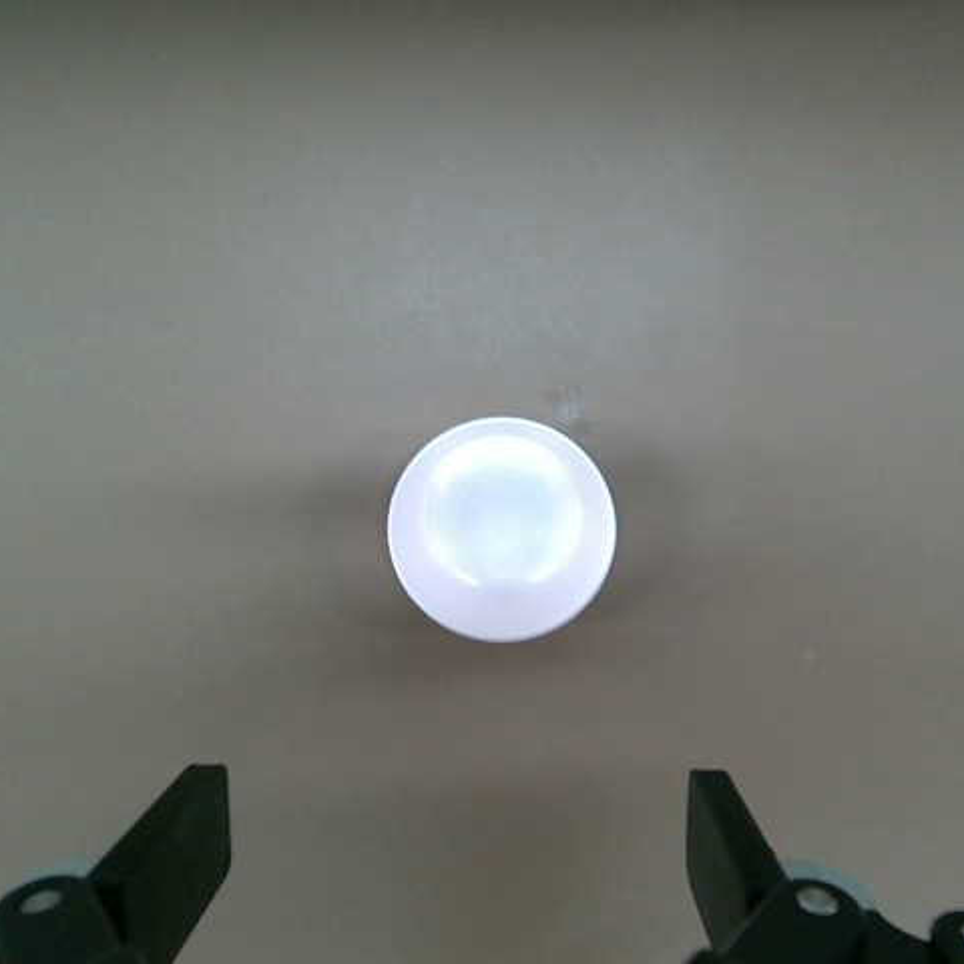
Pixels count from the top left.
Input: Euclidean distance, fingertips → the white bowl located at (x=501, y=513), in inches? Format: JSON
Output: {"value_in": 11.7}
